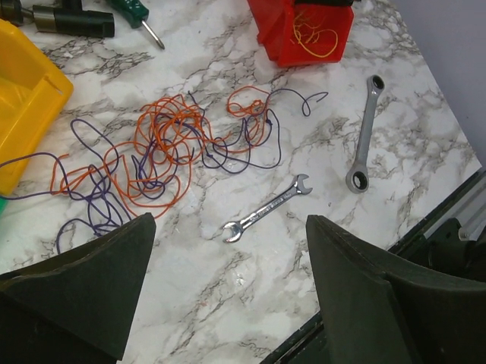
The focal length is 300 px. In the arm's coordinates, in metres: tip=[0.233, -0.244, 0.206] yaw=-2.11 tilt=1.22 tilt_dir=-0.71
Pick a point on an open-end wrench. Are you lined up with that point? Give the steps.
Open-end wrench: pixel (267, 209)
Going straight down, the gripper lands at: (165, 252)
Error right in the image ≈ 0.122 m
Error up in the image ≈ 0.055 m
Image right, in the arm's axes = (cos(yaw), sin(yaw)) = (cos(-2.11), sin(-2.11)) = (-0.513, -0.858)
Image up, in the arm's axes = (-sin(yaw), cos(yaw)) = (0.858, -0.513)
Move = error right * image right + error up * image up = 0.122 * (-0.513, -0.858) + 0.055 * (0.858, -0.513) = (-0.015, -0.133) m
Target = tip + move = (0.233, -0.244) + (-0.015, -0.133) = (0.218, -0.377) m
Length of the move = sqrt((-0.015)^2 + (-0.133)^2) = 0.134 m
Lined up (within 0.02 m)? 0.134 >= 0.02, so no
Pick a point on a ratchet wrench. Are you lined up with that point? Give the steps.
Ratchet wrench: pixel (364, 136)
Going straight down, the gripper lands at: (165, 252)
Error right in the image ≈ 0.301 m
Error up in the image ≈ 0.190 m
Image right, in the arm's axes = (cos(yaw), sin(yaw)) = (cos(-2.11), sin(-2.11)) = (-0.513, -0.858)
Image up, in the arm's axes = (-sin(yaw), cos(yaw)) = (0.858, -0.513)
Move = error right * image right + error up * image up = 0.301 * (-0.513, -0.858) + 0.190 * (0.858, -0.513) = (0.009, -0.356) m
Target = tip + move = (0.233, -0.244) + (0.009, -0.356) = (0.242, -0.600) m
Length of the move = sqrt(0.009^2 + (-0.356)^2) = 0.356 m
Lined up (within 0.02 m)? 0.356 >= 0.02, so no
